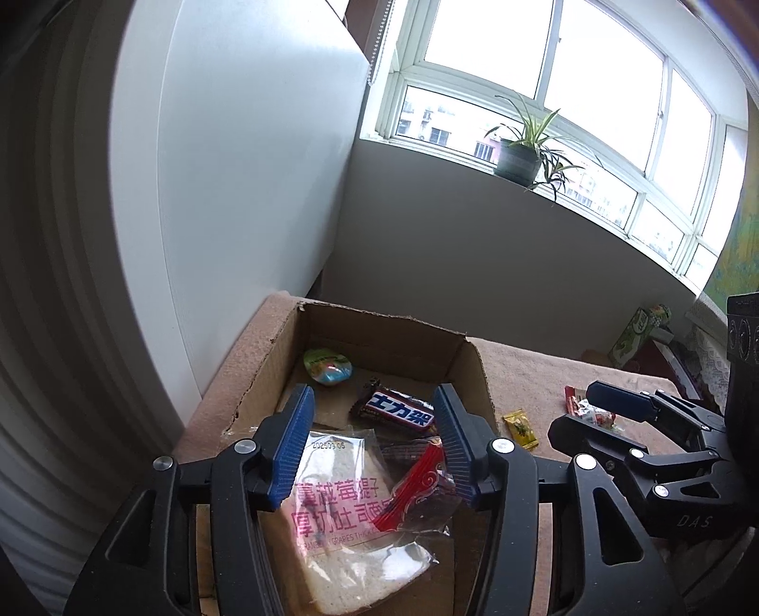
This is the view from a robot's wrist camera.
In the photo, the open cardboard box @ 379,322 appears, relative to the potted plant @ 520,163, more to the left.
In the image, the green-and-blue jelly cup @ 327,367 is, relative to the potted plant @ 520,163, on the left.
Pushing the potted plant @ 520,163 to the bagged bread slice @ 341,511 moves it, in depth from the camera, closer
